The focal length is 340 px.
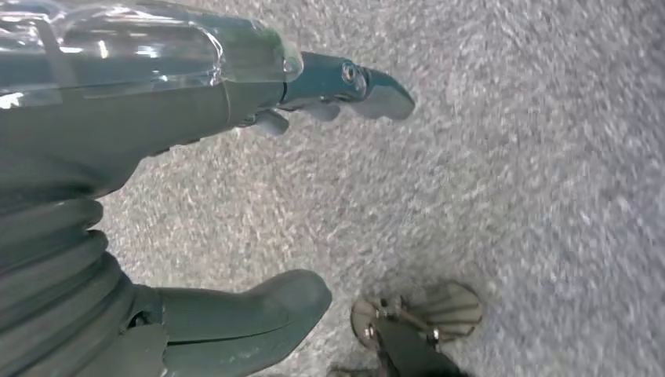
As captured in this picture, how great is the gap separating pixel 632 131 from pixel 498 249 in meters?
0.222

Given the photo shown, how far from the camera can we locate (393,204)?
0.529m

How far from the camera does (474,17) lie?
1.574ft

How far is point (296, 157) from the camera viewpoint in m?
0.579

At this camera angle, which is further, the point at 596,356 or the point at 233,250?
the point at 233,250

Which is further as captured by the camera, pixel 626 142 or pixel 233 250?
pixel 233 250

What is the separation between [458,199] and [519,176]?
0.088 meters

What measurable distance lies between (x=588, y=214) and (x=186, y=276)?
68.2 centimetres

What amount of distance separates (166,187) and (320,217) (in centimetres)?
33.3

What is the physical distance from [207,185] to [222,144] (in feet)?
0.274

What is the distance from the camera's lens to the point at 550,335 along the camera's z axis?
464mm

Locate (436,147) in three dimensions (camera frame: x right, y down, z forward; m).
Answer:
(0.153, -0.066, 0.505)

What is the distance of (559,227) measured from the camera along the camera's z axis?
1.496ft

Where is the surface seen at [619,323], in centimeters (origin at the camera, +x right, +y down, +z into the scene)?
(37.4, 17.3, 43.7)

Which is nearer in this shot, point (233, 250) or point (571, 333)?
point (571, 333)

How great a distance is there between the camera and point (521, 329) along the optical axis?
0.475 m

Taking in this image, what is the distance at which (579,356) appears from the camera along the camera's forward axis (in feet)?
1.487

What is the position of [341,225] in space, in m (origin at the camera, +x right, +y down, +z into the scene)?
(0.012, 0.056, 0.557)

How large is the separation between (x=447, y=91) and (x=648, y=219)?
11.94 inches

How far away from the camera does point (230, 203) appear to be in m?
0.625

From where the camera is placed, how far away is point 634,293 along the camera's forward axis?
0.430 metres
